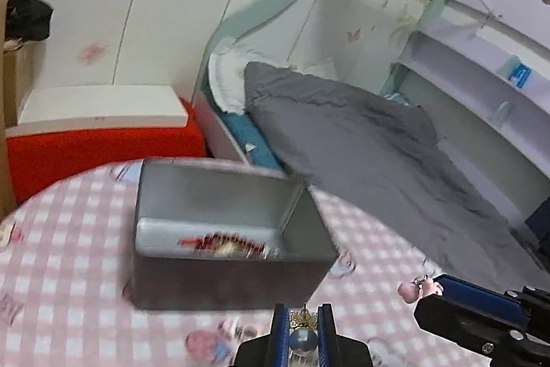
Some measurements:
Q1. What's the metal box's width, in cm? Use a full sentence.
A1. The width of the metal box is 11.1 cm.

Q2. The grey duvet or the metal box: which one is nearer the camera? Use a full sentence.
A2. In the depth comparison of the grey duvet and the metal box, the closer one is the metal box.

